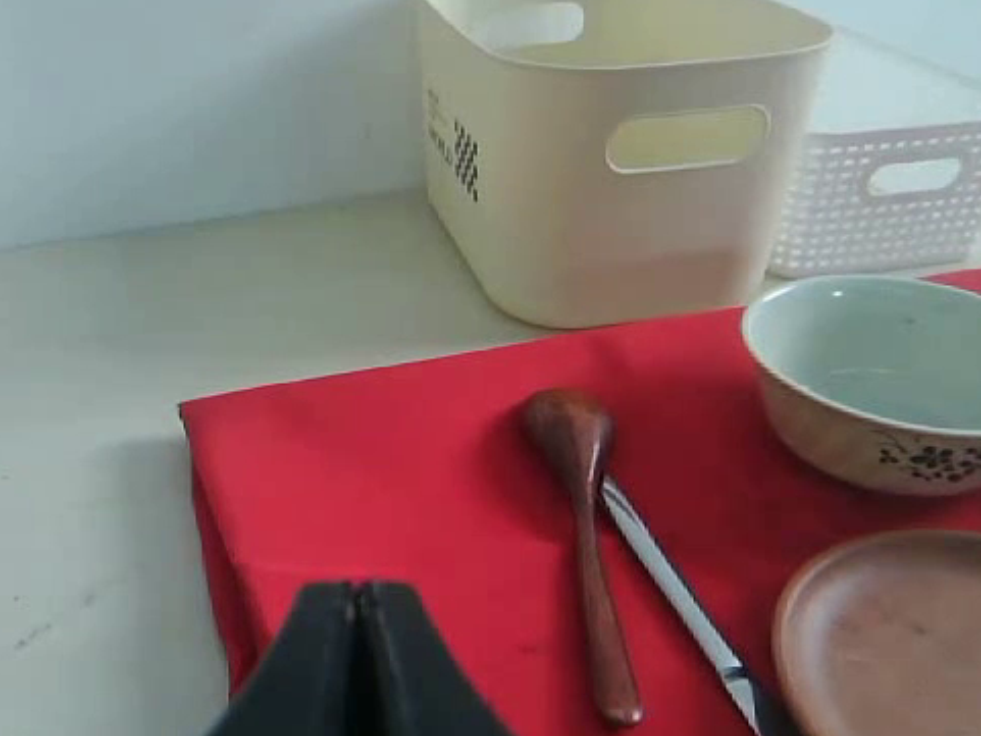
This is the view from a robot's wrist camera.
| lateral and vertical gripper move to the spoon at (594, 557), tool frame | 87 mm to the right, 117 mm down |
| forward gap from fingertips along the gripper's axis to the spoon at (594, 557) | 225 mm |
